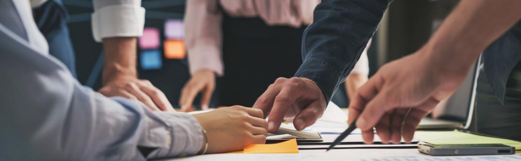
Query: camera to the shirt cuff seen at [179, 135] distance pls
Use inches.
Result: That's 34.6 in.
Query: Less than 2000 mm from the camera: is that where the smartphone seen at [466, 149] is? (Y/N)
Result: Y
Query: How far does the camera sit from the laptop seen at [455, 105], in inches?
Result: Its depth is about 74.9 in.
